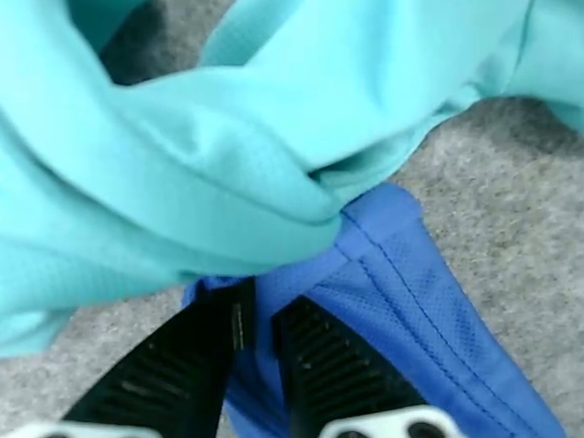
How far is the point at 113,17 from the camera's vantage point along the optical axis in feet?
0.296

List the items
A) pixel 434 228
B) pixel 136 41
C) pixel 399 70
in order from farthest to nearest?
pixel 434 228 > pixel 136 41 > pixel 399 70

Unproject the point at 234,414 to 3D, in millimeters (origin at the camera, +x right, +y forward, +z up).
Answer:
(-17, 132, -56)

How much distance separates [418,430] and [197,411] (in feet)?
0.123

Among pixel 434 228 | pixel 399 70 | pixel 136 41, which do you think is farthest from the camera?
pixel 434 228

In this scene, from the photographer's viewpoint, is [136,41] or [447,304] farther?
[447,304]

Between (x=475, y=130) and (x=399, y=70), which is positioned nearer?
(x=399, y=70)

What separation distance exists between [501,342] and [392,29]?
103mm

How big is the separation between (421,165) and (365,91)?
0.154 feet

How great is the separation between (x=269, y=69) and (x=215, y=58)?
0.025 meters

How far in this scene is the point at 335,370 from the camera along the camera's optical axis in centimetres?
9.1

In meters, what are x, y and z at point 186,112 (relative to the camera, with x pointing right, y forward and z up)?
(-0.016, 0.067, 0.016)

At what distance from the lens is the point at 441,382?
0.128 m

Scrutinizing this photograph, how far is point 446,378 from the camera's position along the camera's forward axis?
128 mm

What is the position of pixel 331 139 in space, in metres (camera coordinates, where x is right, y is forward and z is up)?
(0.006, 0.073, 0.013)

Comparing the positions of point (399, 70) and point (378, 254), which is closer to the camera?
point (399, 70)

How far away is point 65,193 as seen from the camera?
2.68 inches

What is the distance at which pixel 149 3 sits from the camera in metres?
0.096

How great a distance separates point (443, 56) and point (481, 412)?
0.103 m

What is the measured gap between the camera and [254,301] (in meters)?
0.119

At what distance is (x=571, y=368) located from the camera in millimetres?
141

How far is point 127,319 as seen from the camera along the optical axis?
12.2 cm
